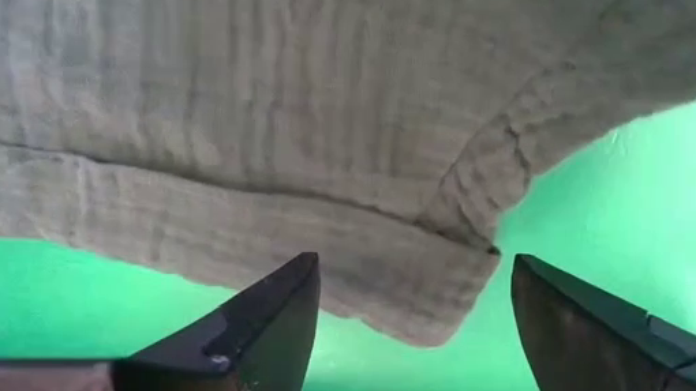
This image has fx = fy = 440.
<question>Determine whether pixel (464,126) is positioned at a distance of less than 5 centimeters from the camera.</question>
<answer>No.</answer>
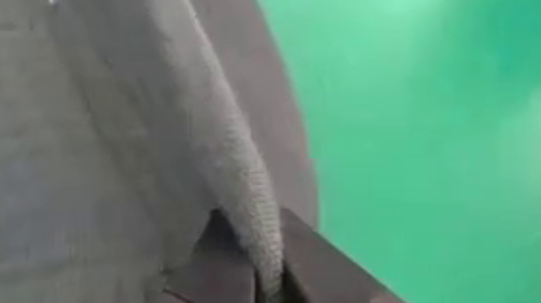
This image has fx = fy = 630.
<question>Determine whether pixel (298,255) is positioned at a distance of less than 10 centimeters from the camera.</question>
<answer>Yes.</answer>
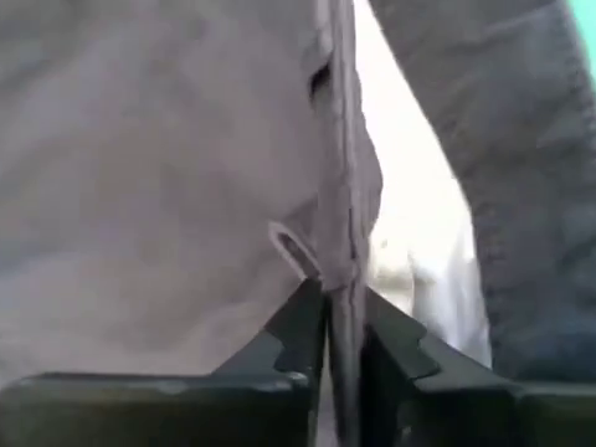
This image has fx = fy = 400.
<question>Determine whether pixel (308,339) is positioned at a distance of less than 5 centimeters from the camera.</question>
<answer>No.</answer>
